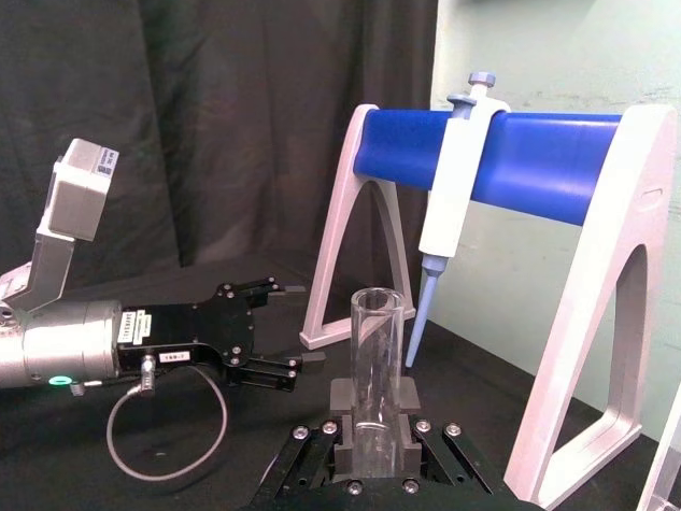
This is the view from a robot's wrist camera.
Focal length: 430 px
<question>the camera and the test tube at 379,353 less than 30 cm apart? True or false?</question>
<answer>true</answer>
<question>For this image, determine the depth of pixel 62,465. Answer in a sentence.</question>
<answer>The camera is separated from pixel 62,465 by 34.2 cm.</answer>
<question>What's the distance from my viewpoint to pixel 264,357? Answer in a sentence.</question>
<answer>In camera coordinates, pixel 264,357 has a depth of 32.2 cm.</answer>
